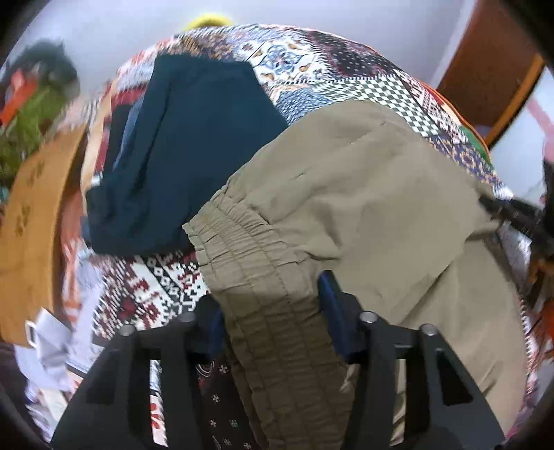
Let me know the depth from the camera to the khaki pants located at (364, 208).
roughly 13.0 cm
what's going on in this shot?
A black gripper is at a khaki garment spread over a patterned patchwork cover, with a folded dark navy cloth item lying beside it.
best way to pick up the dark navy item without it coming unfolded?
Support it from underneath
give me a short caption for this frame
Handling khaki clothing on a patchwork cover
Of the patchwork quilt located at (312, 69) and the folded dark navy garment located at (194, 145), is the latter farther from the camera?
no
